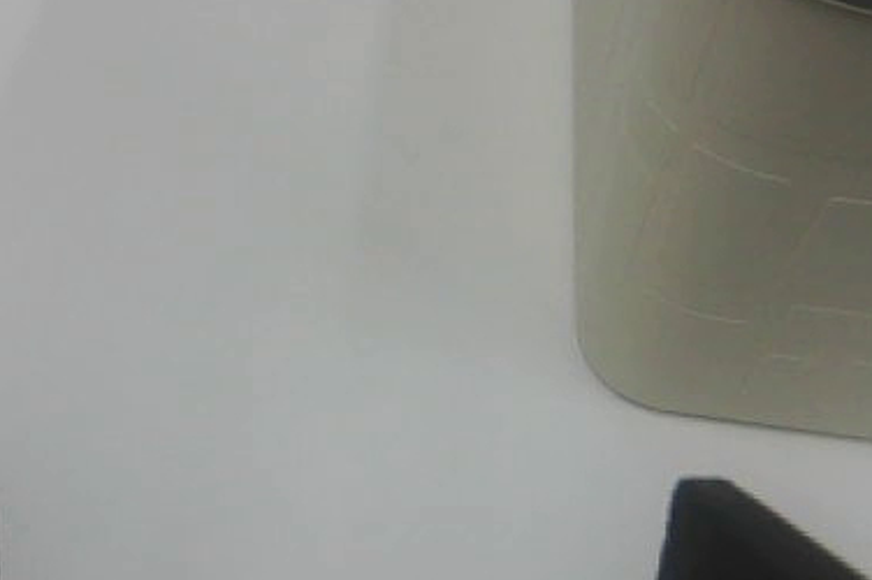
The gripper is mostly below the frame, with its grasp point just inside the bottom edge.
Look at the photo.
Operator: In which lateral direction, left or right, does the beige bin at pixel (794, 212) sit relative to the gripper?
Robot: I'm going with right.
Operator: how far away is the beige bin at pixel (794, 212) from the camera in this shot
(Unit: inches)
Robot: Somewhere near 12.9 in.
